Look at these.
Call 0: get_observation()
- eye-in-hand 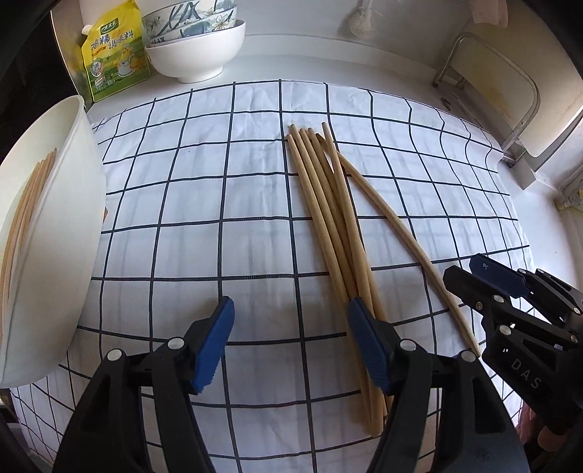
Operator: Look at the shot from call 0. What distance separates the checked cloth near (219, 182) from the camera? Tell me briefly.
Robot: 15.6 cm, roughly.
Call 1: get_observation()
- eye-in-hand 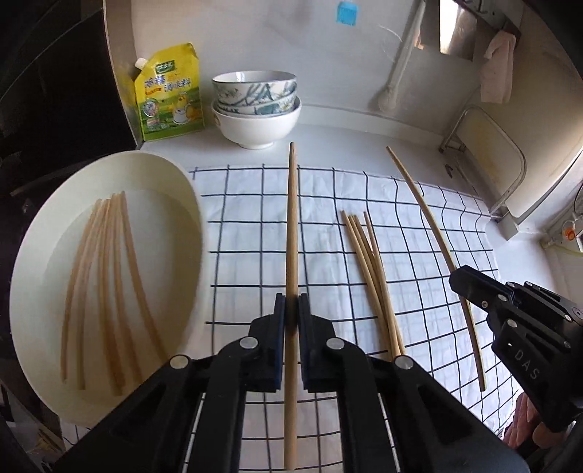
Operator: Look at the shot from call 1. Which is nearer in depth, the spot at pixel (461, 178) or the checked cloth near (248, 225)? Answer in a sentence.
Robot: The nearer one is the checked cloth near (248, 225).
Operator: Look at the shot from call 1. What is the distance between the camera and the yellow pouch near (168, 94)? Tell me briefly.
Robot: 28.2 cm or so.
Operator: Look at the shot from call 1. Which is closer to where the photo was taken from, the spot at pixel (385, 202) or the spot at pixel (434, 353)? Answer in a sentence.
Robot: The nearer one is the spot at pixel (434, 353).
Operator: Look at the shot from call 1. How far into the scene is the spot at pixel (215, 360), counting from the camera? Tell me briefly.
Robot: Roughly 6.6 cm.
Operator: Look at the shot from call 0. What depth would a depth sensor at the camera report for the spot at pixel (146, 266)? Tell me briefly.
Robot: Depth: 12.7 cm.
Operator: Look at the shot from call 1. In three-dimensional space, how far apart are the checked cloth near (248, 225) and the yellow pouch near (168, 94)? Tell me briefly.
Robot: Around 29.3 cm.
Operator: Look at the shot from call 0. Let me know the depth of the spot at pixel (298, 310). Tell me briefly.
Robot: Depth: 12.7 cm.
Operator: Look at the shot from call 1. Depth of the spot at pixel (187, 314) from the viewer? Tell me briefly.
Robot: About 17.6 cm from the camera.
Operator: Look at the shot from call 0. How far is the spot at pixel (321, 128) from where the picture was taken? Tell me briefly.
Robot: Roughly 18.7 cm.
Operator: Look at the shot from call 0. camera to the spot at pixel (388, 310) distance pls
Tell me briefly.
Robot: 13.0 cm, roughly.
